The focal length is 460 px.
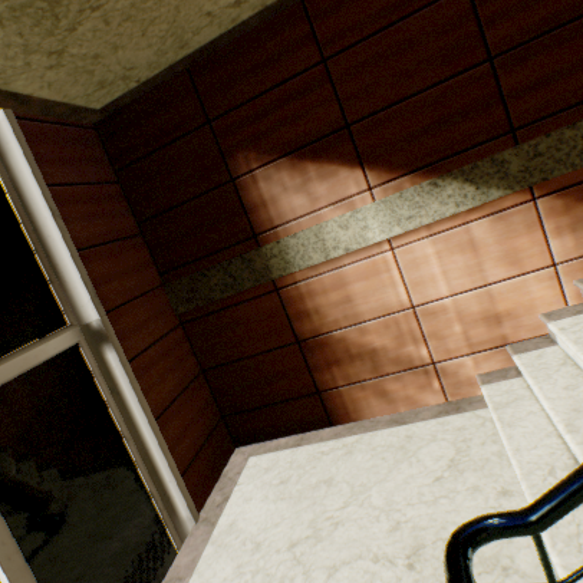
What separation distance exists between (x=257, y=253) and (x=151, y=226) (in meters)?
1.03

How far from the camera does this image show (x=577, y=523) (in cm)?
218

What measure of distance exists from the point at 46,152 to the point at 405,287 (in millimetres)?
2930

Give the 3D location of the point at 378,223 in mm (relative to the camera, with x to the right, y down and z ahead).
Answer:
(651, -527, 3671)

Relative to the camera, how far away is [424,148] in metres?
3.51

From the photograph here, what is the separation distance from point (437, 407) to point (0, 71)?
3.88 m

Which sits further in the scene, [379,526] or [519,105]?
[519,105]

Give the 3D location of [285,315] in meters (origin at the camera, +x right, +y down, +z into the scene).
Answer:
(-0.08, 0.21, 4.03)

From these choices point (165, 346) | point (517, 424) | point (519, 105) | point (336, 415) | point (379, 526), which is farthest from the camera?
point (336, 415)

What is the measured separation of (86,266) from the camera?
3.25 meters

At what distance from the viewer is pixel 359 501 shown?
3.08 metres

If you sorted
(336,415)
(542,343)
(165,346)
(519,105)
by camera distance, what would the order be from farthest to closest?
(336,415) → (165,346) → (542,343) → (519,105)

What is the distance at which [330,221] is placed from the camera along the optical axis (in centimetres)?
373

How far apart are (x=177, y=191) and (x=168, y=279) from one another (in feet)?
2.63

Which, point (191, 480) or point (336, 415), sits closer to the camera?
point (191, 480)

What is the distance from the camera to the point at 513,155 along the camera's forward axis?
3398 millimetres

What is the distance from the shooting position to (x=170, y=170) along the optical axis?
3.91 m

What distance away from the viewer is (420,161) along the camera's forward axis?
3.54 m

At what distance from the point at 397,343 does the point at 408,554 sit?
67.3 inches

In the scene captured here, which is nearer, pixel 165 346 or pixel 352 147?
pixel 352 147

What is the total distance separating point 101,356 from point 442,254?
2685 millimetres

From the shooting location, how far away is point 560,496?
1210mm

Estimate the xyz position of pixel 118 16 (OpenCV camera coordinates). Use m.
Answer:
(-0.99, -1.55, 2.53)
